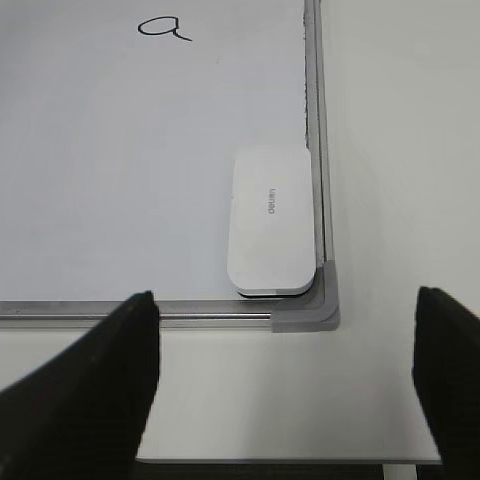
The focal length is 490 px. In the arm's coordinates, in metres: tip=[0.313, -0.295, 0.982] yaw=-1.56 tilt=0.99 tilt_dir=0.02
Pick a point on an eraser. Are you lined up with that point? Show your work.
Eraser: pixel (271, 220)
Where the gripper would land if lowered vertically: (283, 447)
Gap right in the picture ≈ -0.007 m
Gap up in the picture ≈ 0.143 m
Picture right, in the arm's axes = (cos(yaw), sin(yaw)) = (cos(-1.56), sin(-1.56)) = (0.011, -1.000)
Picture up, in the arm's axes = (-sin(yaw), cos(yaw)) = (1.000, 0.011)
Move = gap right × picture right + gap up × picture up = -0.007 × (0.011, -1.000) + 0.143 × (1.000, 0.011) = (0.143, 0.009) m
New position = tip + move = (0.313, -0.295) + (0.143, 0.009) = (0.456, -0.286) m
Distance to move = √(0.143² + 0.009²) = 0.143 m
Lined up (within 0.02 m)? 0.143 ≥ 0.02, so no
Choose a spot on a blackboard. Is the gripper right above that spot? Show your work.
Blackboard: pixel (311, 120)
Where the gripper would land if lowered vertically: (283, 447)
Gap right in the picture ≈ 0.028 m
Gap up in the picture ≈ 0.272 m
Picture right, in the arm's axes = (cos(yaw), sin(yaw)) = (cos(-1.56), sin(-1.56)) = (0.011, -1.000)
Picture up, in the arm's axes = (-sin(yaw), cos(yaw)) = (1.000, 0.011)
Move = gap right × picture right + gap up × picture up = 0.028 × (0.011, -1.000) + 0.272 × (1.000, 0.011) = (0.272, -0.025) m
New position = tip + move = (0.313, -0.295) + (0.272, -0.025) = (0.585, -0.320) m
Distance to move = √(0.272² + (-0.025)²) = 0.273 m
Lined up (within 0.02 m)? 0.273 ≥ 0.02, so no
